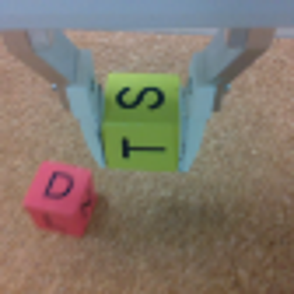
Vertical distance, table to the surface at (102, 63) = 0 cm.
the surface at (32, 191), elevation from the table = 4 cm.
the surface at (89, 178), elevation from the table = 4 cm.
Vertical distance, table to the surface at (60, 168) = 4 cm.
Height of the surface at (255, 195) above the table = 0 cm.
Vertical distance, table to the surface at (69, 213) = 4 cm.
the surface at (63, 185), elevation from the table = 4 cm.
